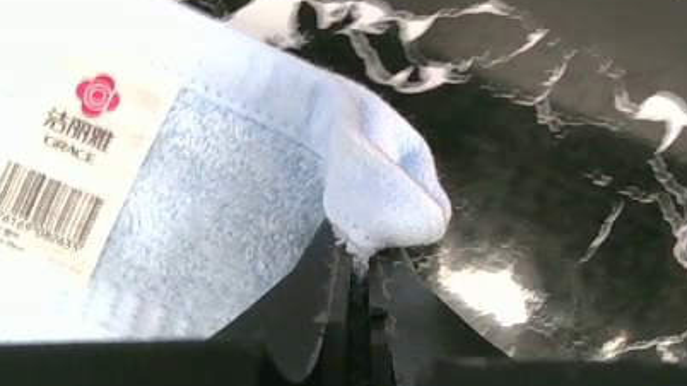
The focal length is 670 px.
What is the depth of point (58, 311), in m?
0.147
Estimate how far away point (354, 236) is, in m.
0.136
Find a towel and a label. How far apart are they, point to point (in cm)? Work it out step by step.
Towel: at (257, 147), depth ~ 15.1 cm
Label: at (52, 202), depth ~ 14.7 cm
Difference across the image ~ 4.7 cm
Depth difference = 15.1 - 14.7 = 0.4 cm
Distance = sqrt(difference across the image**2 + depth difference**2) = sqrt(4.7**2 + 0.4**2) = 4.7 cm
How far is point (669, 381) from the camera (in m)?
0.033
